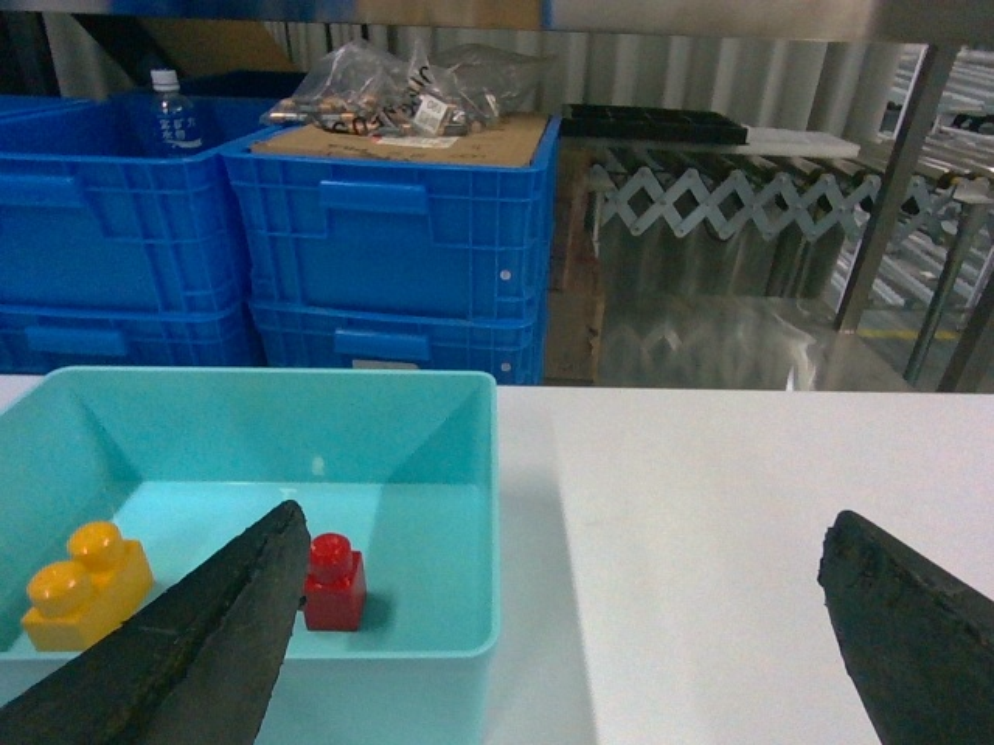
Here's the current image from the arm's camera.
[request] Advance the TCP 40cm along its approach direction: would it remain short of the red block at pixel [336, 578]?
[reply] Nope.
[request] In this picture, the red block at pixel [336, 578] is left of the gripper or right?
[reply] Left.
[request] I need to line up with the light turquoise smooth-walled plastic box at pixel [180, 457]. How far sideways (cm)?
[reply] Left by 25.7cm.
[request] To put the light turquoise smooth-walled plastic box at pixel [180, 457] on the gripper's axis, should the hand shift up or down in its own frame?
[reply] Down.
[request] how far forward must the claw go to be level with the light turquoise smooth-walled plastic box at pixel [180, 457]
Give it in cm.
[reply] 30.0cm.
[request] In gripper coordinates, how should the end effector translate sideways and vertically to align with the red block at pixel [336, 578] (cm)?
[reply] Left by 10.5cm, down by 19.6cm.
